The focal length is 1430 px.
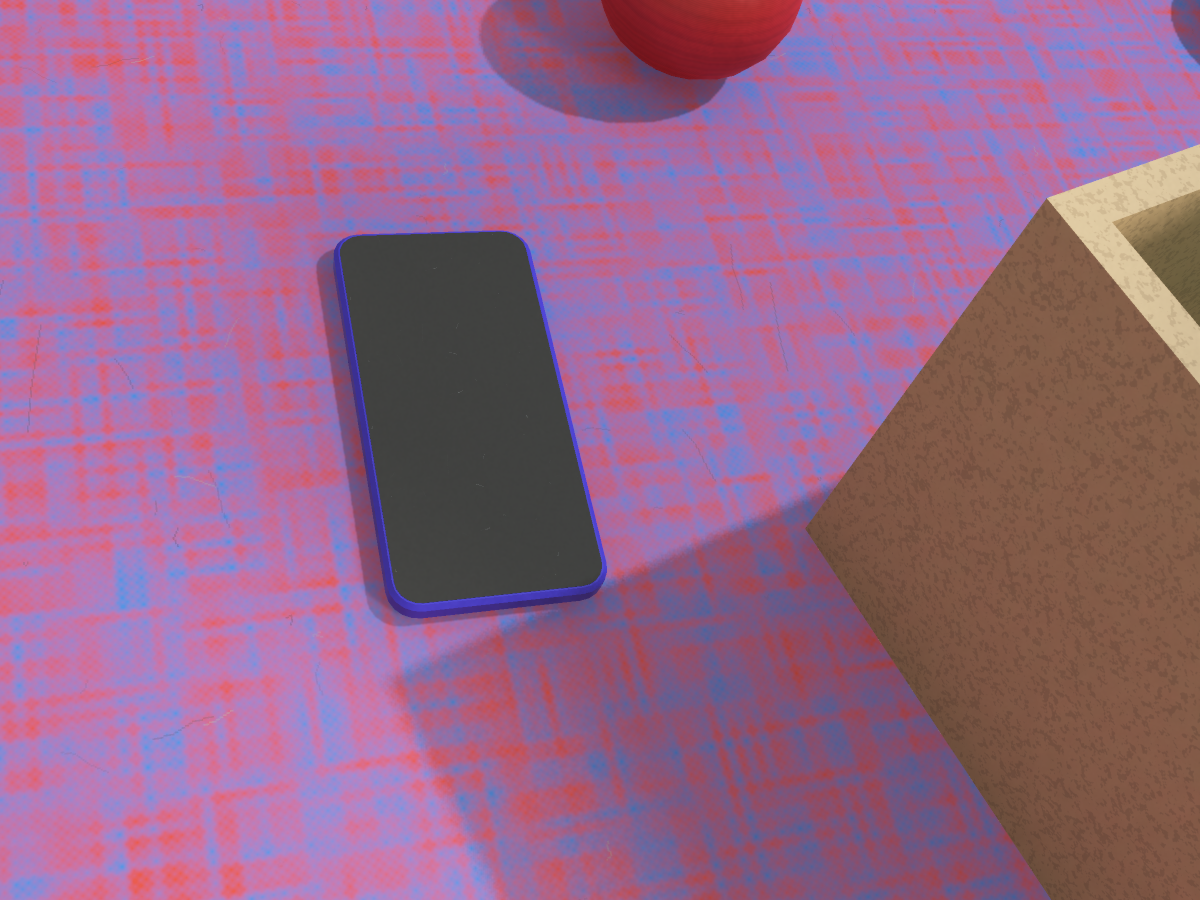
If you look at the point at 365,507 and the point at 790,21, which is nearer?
the point at 365,507

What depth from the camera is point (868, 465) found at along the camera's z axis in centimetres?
44.1

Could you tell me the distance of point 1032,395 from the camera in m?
0.369

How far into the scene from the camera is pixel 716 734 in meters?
0.437

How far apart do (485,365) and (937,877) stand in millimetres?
216

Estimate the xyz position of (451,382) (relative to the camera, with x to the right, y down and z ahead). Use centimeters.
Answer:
(-4.9, -2.2, 47.2)

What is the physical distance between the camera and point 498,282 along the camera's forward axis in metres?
0.498

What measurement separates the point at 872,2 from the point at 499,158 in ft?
0.682

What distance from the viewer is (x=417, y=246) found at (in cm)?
49.9

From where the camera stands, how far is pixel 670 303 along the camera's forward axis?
522 mm

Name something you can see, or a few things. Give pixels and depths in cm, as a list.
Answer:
- phone (464, 425): 46.5 cm

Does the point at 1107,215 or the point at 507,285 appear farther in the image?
the point at 507,285

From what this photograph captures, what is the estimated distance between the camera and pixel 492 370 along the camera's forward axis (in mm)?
479

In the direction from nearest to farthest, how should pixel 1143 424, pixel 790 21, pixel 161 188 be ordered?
pixel 1143 424, pixel 161 188, pixel 790 21

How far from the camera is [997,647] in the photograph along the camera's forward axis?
0.416m

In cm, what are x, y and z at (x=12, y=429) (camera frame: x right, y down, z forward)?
(-18.0, -0.6, 43.7)

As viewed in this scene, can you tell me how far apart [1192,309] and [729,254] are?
0.546 ft

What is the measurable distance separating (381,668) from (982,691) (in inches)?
7.09
